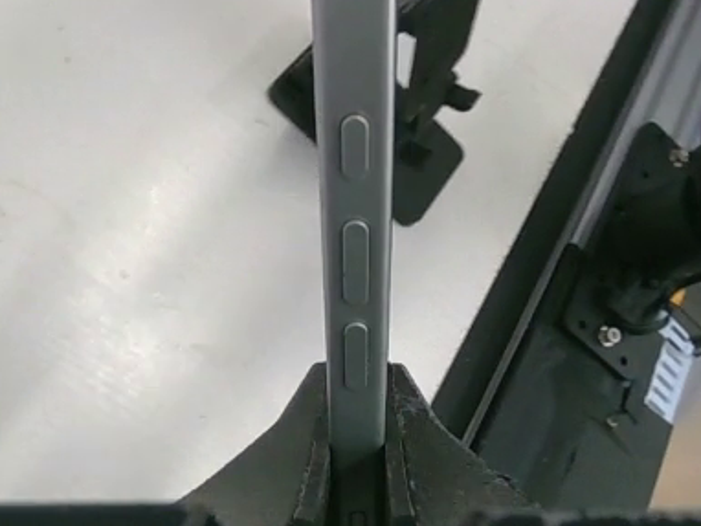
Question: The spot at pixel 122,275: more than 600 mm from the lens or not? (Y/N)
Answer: N.

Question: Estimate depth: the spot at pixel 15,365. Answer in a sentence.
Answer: That's 313 mm.

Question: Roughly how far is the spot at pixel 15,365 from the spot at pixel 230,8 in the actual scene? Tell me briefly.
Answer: Around 224 mm, point to point.

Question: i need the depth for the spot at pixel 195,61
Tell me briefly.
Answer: Somewhere near 391 mm.

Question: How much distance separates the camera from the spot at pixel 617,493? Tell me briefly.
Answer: Around 443 mm.

